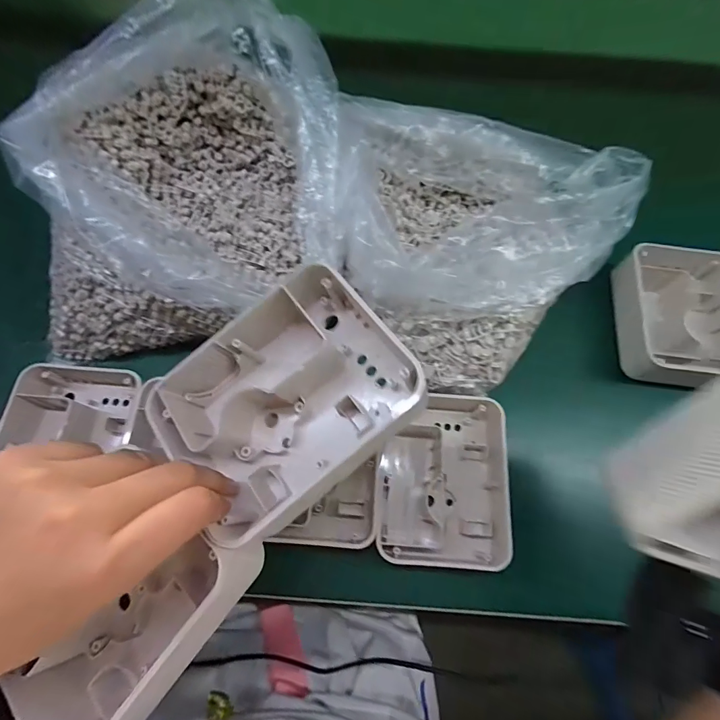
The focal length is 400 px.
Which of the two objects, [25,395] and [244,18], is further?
[25,395]

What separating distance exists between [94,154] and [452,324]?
0.32 meters

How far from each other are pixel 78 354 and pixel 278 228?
8.61 inches

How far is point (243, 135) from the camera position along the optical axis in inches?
14.49

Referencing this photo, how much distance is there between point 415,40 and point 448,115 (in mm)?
610

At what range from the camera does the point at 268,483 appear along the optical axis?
0.727 feet

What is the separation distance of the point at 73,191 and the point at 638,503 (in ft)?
1.25

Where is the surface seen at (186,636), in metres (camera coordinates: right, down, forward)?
(-0.078, 0.124, 0.179)

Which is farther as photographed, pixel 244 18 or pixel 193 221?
pixel 193 221

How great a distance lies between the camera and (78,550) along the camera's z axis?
0.449ft

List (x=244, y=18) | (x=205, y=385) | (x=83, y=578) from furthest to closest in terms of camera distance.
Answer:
(x=244, y=18), (x=205, y=385), (x=83, y=578)

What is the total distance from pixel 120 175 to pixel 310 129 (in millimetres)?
163

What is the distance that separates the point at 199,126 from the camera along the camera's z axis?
0.36 metres

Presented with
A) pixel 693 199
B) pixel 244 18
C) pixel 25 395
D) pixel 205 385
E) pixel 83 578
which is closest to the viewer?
pixel 83 578

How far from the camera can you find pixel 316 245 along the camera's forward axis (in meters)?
0.32

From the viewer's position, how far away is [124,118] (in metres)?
0.33

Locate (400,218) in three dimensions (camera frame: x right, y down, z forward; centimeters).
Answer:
(3.7, -13.1, 36.9)

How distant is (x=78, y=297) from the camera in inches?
12.84

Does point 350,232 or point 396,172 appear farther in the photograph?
point 396,172

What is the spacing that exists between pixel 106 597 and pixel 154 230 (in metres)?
0.28

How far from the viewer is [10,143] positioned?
27.7 cm

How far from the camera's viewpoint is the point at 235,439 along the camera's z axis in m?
0.23

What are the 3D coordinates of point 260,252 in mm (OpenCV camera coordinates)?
(-82, -89, 330)
